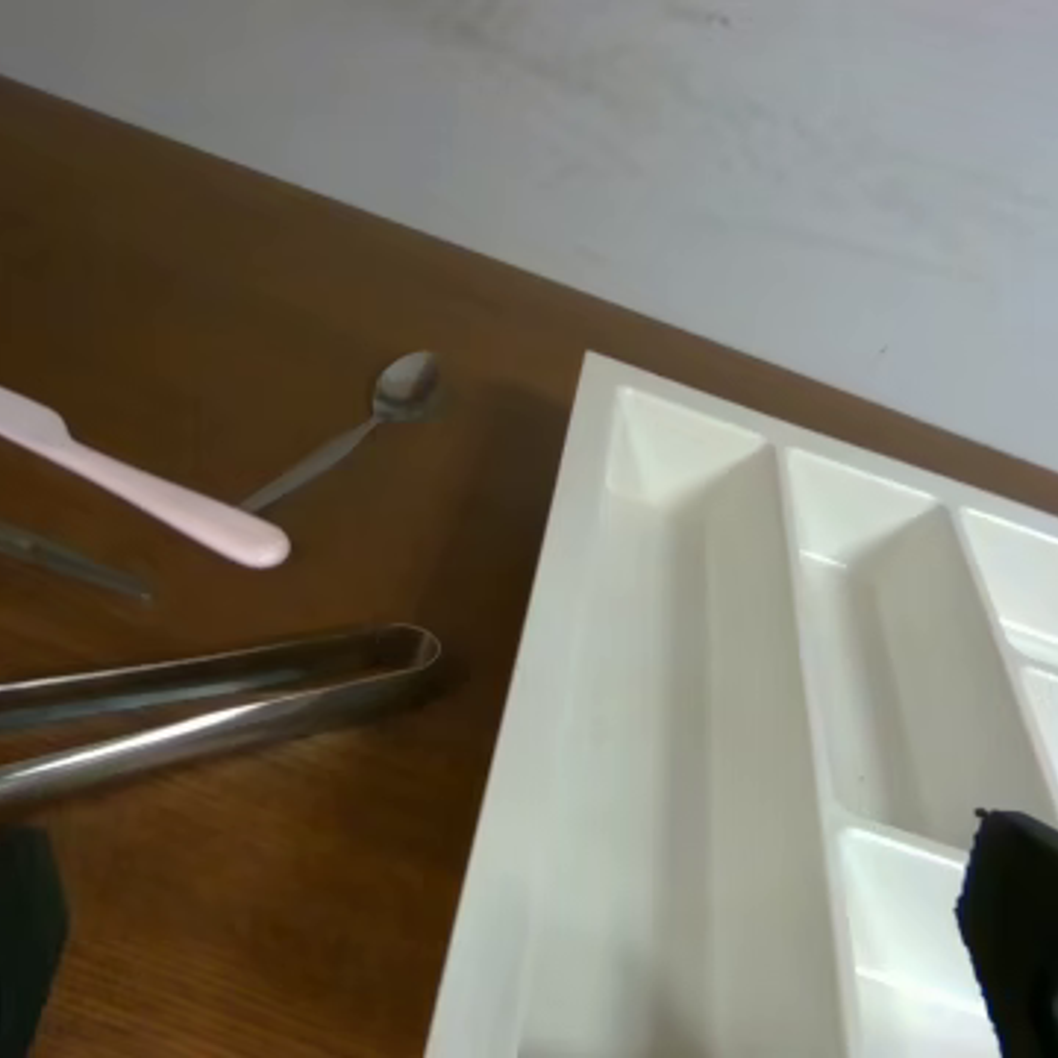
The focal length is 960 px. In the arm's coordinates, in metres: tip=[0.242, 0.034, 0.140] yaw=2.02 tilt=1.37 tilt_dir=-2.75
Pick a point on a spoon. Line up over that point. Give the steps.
Spoon: pixel (409, 380)
Spot straight below the gripper: below the picture
Gap right in the picture ≈ -0.010 m
Gap up in the picture ≈ 0.354 m
Picture right, in the arm's axes = (cos(yaw), sin(yaw)) = (cos(2.02), sin(2.02)) = (-0.434, 0.901)
Picture up, in the arm's axes = (-sin(yaw), cos(yaw)) = (-0.901, -0.434)
Move = gap right × picture right + gap up × picture up = -0.010 × (-0.434, 0.901) + 0.354 × (-0.901, -0.434) = (-0.315, -0.163) m
Goal = tip + move = (0.242, 0.034) + (-0.315, -0.163) = (-0.073, -0.129) m
Distance to move = √((-0.315)² + (-0.163)²) = 0.355 m
Lined up before the move (within 0.02 m)? 0.355 ≥ 0.02, so no
